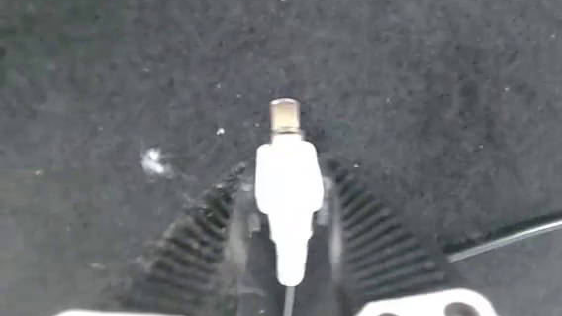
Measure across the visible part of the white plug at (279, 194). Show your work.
Physical size ~ 1.7 cm
Endpoints: (254, 194), (324, 194)
Apparent size = 324 - 254 = 70 px
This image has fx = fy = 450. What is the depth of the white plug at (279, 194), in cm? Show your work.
Distance from the camera = focal length * physical size / apparent size = 450 * 1.7 / 70 = 10.9 cm
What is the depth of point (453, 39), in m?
0.115
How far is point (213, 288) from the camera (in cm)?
8.3
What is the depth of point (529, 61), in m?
0.121
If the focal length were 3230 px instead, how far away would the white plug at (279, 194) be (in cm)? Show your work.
Distance from the camera = focal length * physical size / apparent size = 3230 * 1.7 / 70 = 78.4 cm
